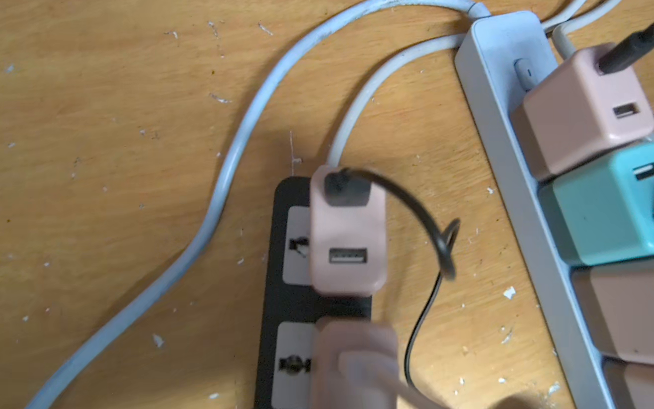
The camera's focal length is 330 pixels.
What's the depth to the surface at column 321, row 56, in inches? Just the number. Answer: 8.3
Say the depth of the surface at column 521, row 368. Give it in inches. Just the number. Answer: 6.8
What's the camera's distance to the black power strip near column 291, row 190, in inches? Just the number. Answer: 6.2
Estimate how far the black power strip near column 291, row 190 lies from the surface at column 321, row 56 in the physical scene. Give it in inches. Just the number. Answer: 3.7
